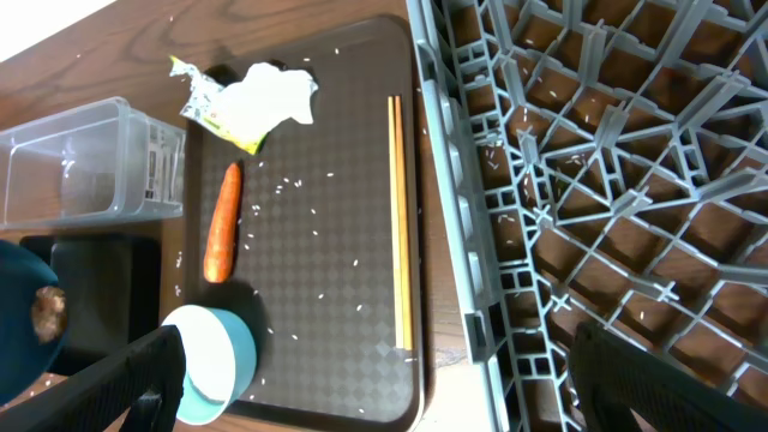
Is nudging the light-blue cup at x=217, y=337 to the left in the camera frame the way to close the gap between it and the gripper? no
Relative to the light-blue cup, is the camera's pointing error a leftward one? no
